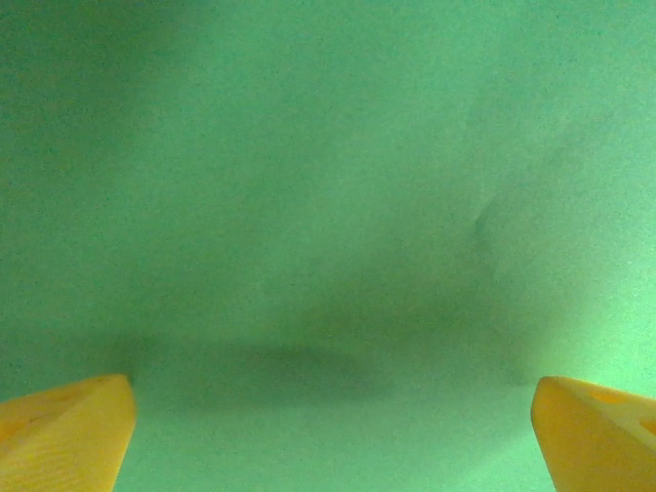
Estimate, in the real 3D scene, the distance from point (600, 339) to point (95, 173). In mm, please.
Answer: about 123 mm
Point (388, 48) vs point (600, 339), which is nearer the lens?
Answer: point (388, 48)
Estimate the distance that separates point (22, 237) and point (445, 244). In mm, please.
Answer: about 95 mm
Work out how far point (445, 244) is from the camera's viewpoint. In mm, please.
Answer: about 90 mm
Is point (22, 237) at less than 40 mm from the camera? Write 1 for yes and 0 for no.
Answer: 0
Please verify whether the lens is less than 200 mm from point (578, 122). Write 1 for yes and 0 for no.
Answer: 1
